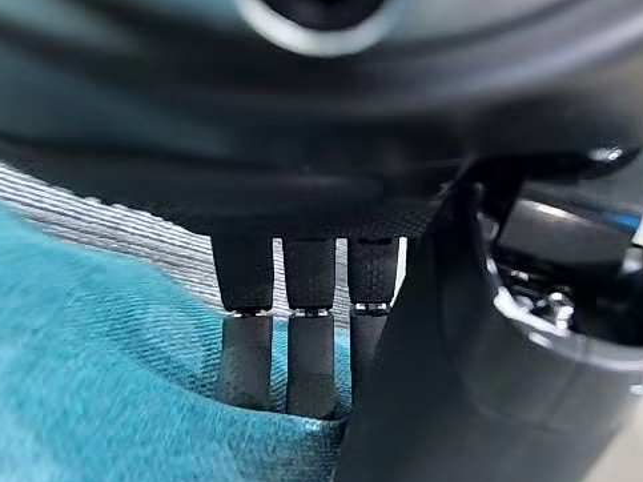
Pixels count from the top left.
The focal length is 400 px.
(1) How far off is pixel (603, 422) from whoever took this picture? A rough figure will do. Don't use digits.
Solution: six centimetres
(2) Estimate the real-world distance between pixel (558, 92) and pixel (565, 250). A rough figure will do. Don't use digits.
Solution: three centimetres
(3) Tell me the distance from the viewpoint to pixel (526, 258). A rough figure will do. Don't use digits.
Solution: seven centimetres
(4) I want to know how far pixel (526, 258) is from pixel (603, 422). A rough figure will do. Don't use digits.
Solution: three centimetres
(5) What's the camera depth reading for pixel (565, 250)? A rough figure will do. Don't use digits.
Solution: seven centimetres
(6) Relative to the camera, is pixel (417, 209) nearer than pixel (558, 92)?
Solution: no
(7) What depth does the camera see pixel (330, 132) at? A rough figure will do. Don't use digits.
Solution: six centimetres
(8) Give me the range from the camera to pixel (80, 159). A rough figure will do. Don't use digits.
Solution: seven centimetres
